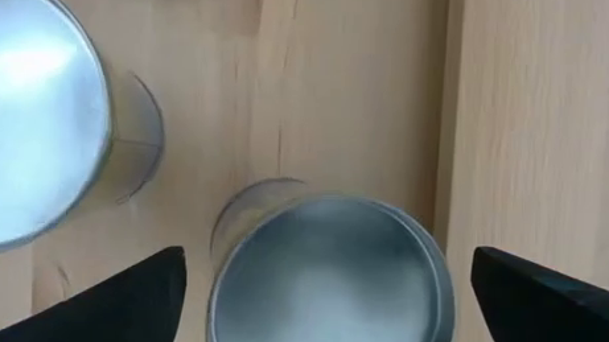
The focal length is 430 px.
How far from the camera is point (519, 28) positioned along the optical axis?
176 millimetres

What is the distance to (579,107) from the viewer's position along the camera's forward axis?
7.21 inches

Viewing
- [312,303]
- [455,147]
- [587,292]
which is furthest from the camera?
[455,147]

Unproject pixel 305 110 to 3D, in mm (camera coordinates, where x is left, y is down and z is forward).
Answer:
(-1, -29, 205)

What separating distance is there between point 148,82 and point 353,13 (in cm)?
10.1

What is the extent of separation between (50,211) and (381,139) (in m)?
0.155

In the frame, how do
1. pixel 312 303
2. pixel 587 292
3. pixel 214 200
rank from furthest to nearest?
pixel 214 200, pixel 312 303, pixel 587 292

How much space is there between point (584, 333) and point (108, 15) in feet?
0.653

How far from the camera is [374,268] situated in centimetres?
10.2

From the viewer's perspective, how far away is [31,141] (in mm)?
87

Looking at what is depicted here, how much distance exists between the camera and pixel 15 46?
8.7cm

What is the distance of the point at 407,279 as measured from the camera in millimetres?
103

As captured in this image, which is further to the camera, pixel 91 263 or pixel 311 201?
pixel 91 263

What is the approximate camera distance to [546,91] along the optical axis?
17.9cm

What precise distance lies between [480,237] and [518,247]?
0.019m

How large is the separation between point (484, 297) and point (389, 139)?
122mm

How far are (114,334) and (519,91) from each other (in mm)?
171

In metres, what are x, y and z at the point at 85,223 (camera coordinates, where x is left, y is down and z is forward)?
(0.097, 0.024, 0.186)

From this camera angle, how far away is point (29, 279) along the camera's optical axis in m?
0.182

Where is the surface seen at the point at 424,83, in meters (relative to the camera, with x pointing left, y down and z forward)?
(-0.060, -0.043, 0.217)

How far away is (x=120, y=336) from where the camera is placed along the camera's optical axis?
71mm

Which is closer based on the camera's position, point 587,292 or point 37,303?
point 587,292

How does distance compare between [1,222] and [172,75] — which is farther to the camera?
[172,75]
